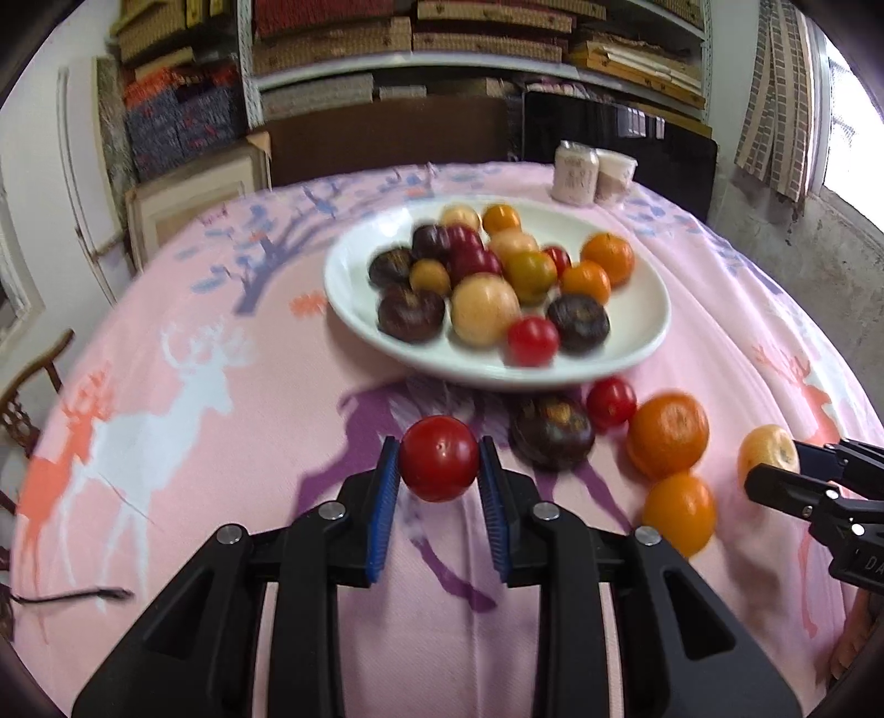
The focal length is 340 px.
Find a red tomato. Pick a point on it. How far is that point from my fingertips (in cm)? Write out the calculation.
Where the fingertips would meet: pixel (436, 452), depth ≈ 13.1 cm
Red tomato: pixel (440, 449), depth ≈ 10.7 cm
Forward = object depth - fingertip depth = 10.7 - 13.1 = -2.4 cm
Right of the fingertips ≈ 0.1 cm
Down from the fingertips ≈ -0.7 cm
Distance = √(forward² + right² + down²) = √((-2.4)² + 0.1² + (-0.7)²) = 2.5 cm
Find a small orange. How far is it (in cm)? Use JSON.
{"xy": [584, 278], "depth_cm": 20.8}
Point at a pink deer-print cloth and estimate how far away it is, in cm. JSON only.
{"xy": [222, 397], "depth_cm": 18.5}
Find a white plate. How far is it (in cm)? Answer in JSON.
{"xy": [640, 310], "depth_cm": 21.6}
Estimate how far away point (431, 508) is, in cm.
14.2
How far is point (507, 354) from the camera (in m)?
0.196
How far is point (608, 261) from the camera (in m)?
0.233
